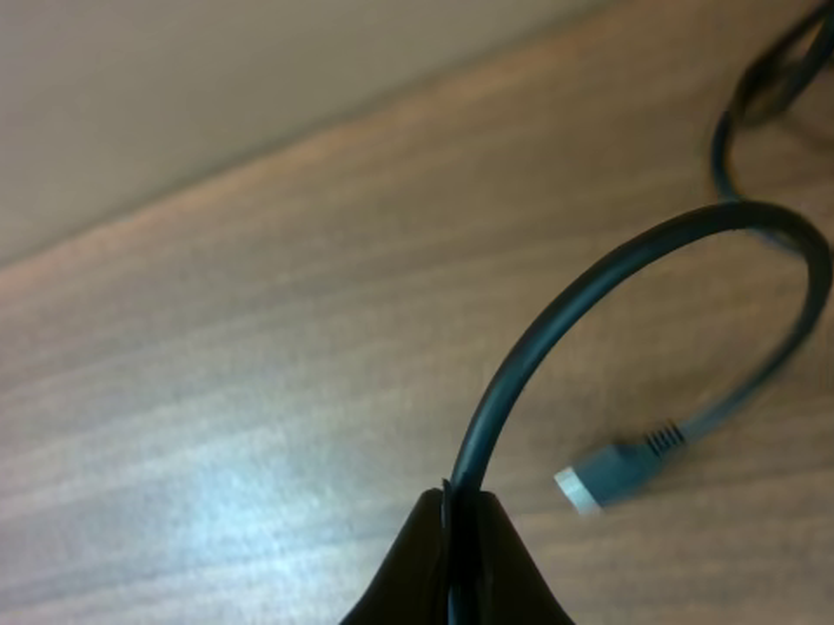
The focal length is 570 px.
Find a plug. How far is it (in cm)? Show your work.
Position in the image: (608, 476)
Opposite edges: (569, 498), (682, 436)
Apparent size = sqrt((682 - 569)^2 + (498 - 436)^2) = 129 px
Actual size: about 5.5 cm
Distance from the camera = focal length * actual size / apparent size = 570 * 5.5 / 129 = 24.3 cm
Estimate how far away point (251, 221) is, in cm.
33.8
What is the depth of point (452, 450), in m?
0.265
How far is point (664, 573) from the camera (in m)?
0.226
